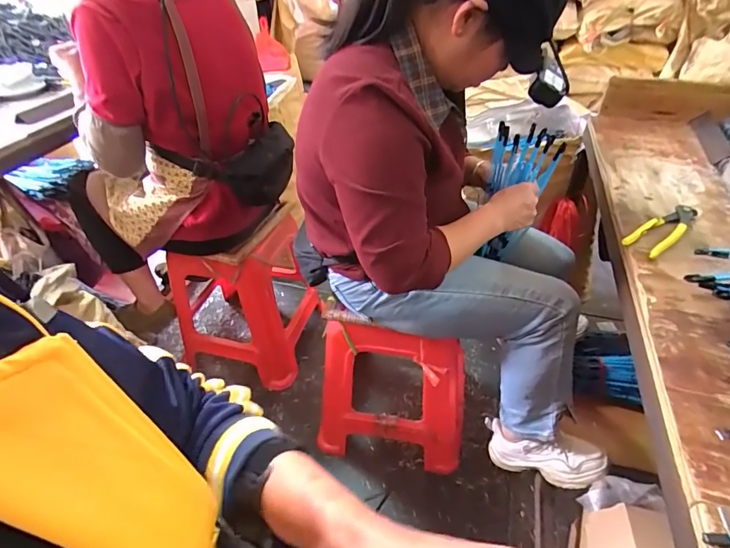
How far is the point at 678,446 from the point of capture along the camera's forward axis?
0.390 meters

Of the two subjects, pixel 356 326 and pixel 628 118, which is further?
pixel 628 118

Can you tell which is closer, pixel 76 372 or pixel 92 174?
pixel 76 372

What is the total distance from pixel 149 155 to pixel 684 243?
101.4 cm

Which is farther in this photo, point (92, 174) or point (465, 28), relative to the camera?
point (92, 174)

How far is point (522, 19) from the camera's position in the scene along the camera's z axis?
0.575m

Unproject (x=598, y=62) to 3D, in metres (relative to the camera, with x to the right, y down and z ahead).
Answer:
(1.251, -1.136, 2.287)

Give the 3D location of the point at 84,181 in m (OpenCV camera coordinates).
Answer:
(-0.734, -0.243, 1.117)

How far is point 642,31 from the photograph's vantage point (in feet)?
6.988

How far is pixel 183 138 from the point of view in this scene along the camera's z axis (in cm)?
87.2

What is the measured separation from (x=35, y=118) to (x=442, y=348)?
1.082 meters

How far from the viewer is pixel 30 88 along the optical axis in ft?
3.916

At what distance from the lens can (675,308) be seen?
1.753ft

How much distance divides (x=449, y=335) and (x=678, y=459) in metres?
0.485

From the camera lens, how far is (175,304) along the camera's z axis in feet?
4.199

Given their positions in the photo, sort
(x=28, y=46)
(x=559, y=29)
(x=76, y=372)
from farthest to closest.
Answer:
1. (x=559, y=29)
2. (x=28, y=46)
3. (x=76, y=372)

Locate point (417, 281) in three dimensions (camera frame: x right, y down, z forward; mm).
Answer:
(78, 11, 637)

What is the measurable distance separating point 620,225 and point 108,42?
2.896 feet

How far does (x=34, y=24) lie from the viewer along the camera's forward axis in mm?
1404

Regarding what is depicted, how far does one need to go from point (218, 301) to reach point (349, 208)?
3.973 feet

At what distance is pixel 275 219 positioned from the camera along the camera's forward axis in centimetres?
121.8

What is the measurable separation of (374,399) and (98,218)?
0.953m

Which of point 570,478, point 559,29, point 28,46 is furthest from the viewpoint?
point 559,29
